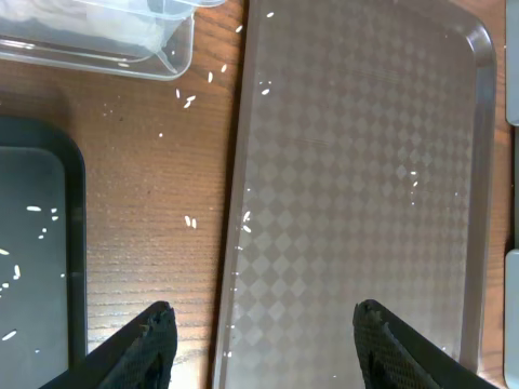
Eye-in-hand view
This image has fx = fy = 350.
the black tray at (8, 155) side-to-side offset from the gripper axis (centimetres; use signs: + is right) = -14.0
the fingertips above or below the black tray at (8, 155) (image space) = below
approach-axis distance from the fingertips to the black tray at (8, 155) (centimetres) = 11.1
